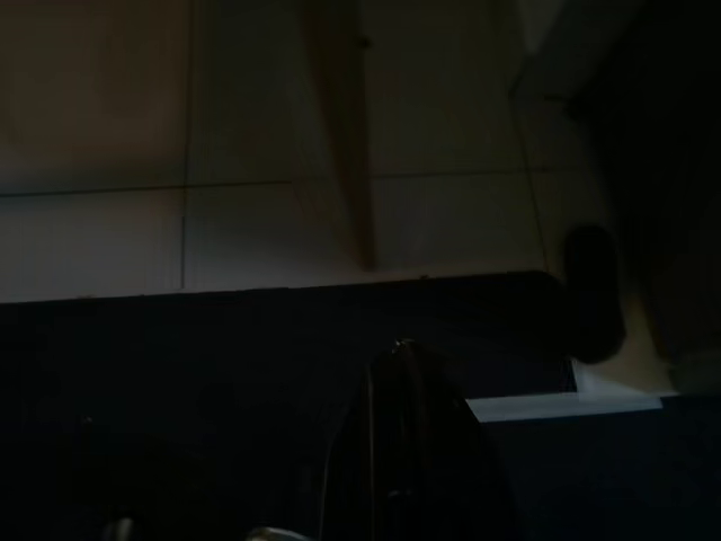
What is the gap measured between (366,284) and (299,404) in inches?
7.99

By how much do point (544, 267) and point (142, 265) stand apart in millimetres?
635

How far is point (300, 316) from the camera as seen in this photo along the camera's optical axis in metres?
0.689

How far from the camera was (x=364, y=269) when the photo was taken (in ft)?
2.336

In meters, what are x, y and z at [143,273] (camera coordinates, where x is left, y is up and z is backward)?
(0.341, -0.014, -0.707)

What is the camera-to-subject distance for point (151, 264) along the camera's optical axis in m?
0.712

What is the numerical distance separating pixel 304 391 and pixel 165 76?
0.620 meters

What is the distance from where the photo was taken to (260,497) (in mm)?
622

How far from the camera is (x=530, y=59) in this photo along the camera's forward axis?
29.10 inches

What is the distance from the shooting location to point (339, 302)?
0.697 metres

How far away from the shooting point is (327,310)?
2.273 ft

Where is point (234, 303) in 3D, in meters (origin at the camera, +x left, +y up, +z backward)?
(0.194, -0.060, -0.692)

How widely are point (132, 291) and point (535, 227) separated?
0.648 metres

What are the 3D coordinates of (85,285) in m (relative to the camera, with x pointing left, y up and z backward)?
(0.429, -0.033, -0.699)

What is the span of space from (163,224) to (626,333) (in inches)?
29.63

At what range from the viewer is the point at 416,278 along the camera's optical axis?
710 millimetres

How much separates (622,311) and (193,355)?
0.664 metres

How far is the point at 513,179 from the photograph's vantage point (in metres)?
0.769
